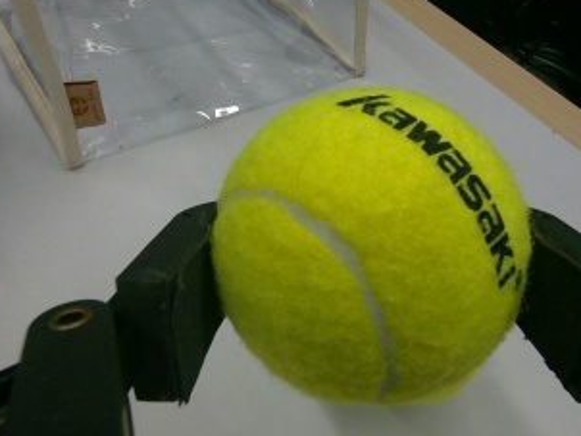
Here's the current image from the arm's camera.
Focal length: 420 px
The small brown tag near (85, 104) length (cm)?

The true length of the small brown tag near (85, 104), not its pixel size, is 2.8 cm.

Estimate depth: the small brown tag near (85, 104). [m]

The depth of the small brown tag near (85, 104) is 0.247 m.

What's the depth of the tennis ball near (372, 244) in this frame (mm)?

The depth of the tennis ball near (372, 244) is 65 mm.

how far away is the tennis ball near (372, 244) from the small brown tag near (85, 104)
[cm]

Taking depth into account, the small brown tag near (85, 104) and the tennis ball near (372, 244) are 24.5 cm apart.

